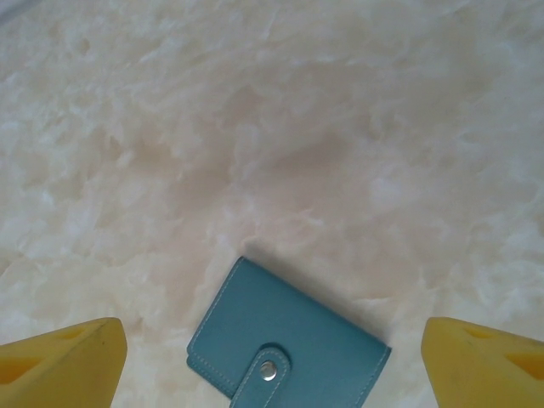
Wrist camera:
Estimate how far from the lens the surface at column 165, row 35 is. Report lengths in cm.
about 29.1 cm
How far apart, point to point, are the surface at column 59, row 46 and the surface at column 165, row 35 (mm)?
about 116 mm
